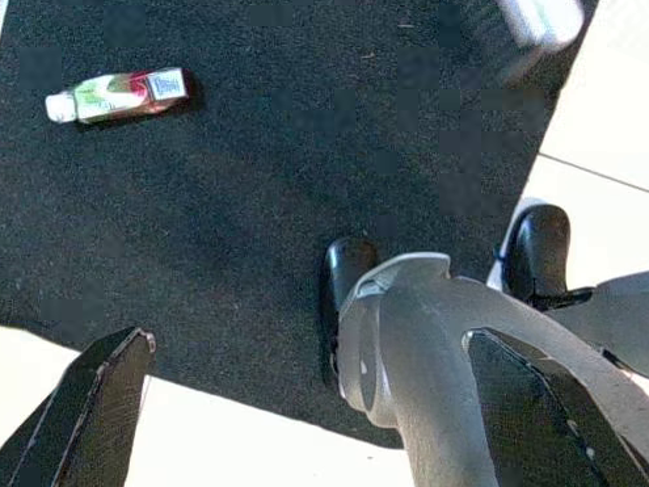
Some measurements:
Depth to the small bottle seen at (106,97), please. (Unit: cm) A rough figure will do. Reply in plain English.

The estimated depth of the small bottle seen at (106,97) from the camera is 59 cm.

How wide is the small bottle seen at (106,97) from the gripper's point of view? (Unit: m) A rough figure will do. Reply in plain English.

The real width of the small bottle seen at (106,97) is roughly 0.04 m.

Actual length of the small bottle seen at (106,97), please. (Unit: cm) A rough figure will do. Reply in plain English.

Along its longest axis, the small bottle seen at (106,97) measures 16 cm.

